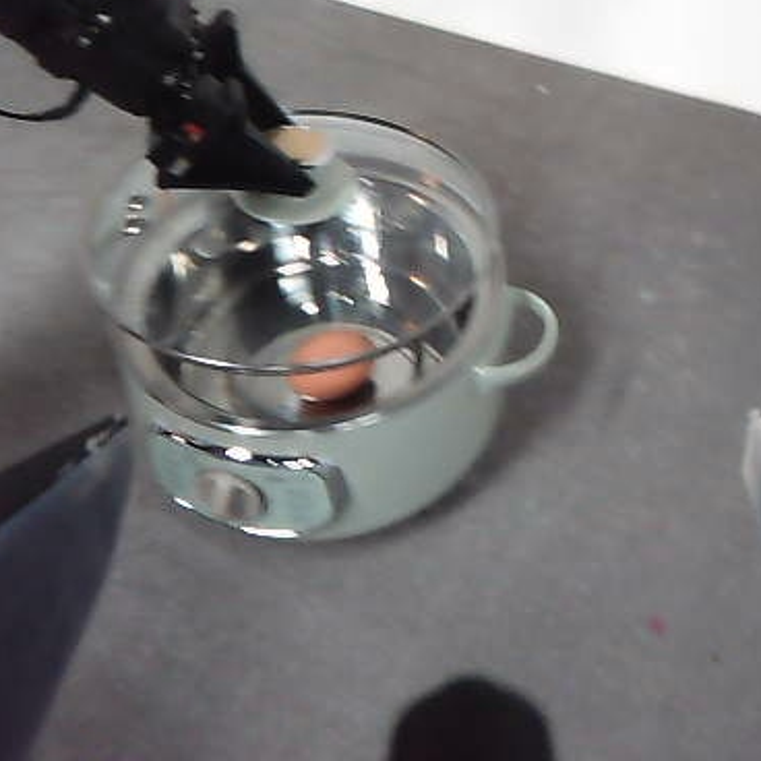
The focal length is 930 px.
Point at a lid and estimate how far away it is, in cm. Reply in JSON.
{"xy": [321, 307], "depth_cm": 67.3}
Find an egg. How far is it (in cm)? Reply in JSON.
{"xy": [333, 383], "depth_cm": 60.2}
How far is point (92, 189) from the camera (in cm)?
82.2
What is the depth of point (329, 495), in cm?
52.0
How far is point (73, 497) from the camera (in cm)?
10.8
